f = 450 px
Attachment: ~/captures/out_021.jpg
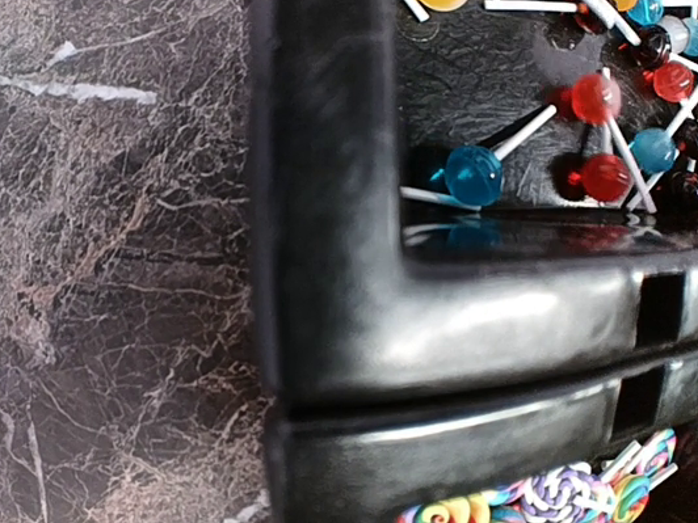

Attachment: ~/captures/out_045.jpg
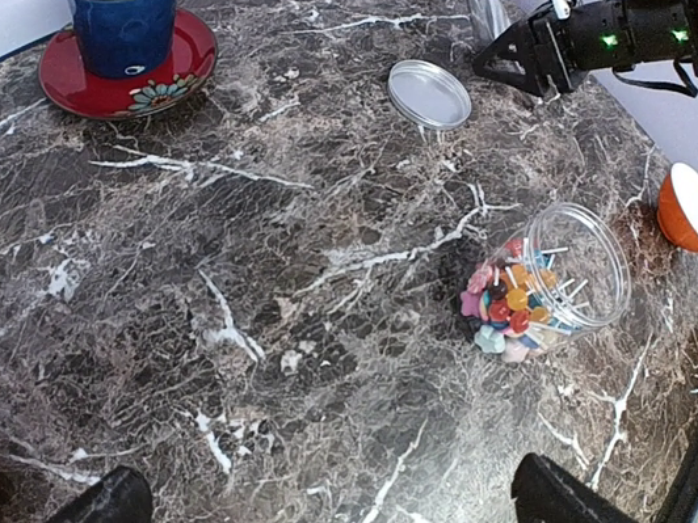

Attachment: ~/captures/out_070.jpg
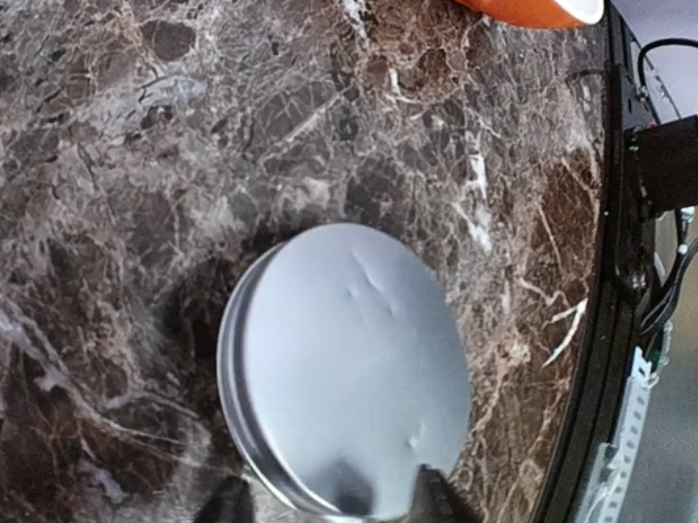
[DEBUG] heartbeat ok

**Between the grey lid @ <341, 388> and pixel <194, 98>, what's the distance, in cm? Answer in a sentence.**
The real-world distance between the grey lid @ <341, 388> and pixel <194, 98> is approximately 9.3 cm.

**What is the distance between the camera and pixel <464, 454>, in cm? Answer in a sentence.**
In camera coordinates, pixel <464, 454> has a depth of 16.9 cm.

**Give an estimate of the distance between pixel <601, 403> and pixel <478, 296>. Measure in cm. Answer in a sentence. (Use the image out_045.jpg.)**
The straight-line distance between pixel <601, 403> and pixel <478, 296> is 16.0 cm.

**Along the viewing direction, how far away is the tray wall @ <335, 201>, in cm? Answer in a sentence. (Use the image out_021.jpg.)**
From where the picture was taken, the tray wall @ <335, 201> is about 4.1 cm away.

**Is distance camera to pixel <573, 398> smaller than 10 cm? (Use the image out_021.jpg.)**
Yes

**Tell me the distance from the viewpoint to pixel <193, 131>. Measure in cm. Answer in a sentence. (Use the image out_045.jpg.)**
The distance between the camera and pixel <193, 131> comes out to 32.7 cm.

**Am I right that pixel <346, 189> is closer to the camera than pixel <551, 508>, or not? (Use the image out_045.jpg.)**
No

